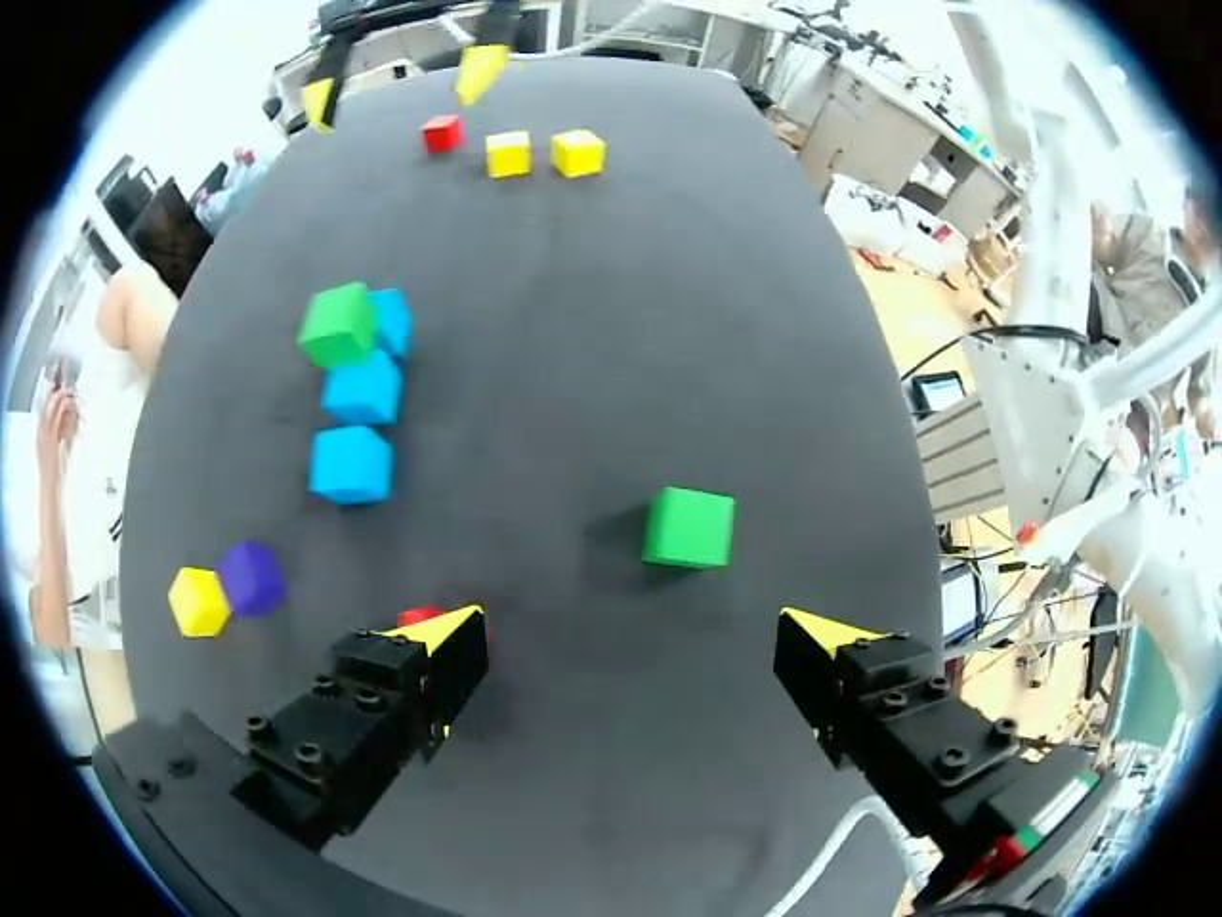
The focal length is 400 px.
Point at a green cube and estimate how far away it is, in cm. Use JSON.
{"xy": [690, 533], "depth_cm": 16.5}
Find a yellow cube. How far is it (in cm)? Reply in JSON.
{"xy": [579, 151], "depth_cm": 24.1}
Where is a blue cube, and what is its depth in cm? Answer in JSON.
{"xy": [354, 459], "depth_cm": 15.3}
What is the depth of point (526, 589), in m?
0.177
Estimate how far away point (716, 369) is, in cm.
22.6
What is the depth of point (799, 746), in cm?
16.7
